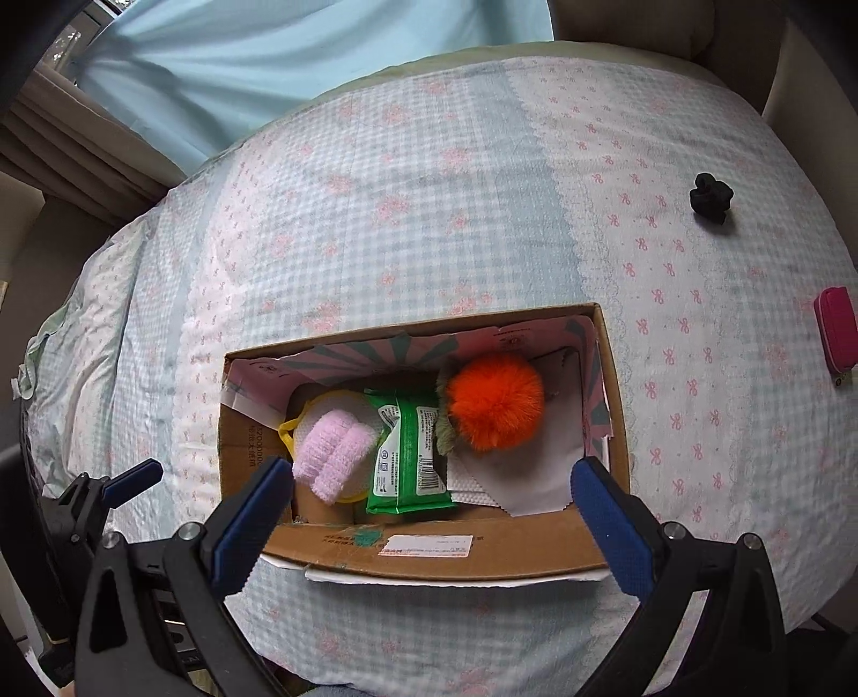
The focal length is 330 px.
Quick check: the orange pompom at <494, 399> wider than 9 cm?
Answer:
no
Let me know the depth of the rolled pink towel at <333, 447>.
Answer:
Roughly 26.3 cm from the viewpoint.
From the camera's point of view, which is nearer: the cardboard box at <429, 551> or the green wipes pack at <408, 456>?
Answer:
The cardboard box.
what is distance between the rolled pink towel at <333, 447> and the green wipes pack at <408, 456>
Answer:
Around 6.4 cm.
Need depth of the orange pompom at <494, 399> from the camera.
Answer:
About 22.6 cm from the camera.
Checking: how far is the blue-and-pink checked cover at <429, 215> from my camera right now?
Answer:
Somewhere near 35.1 cm.
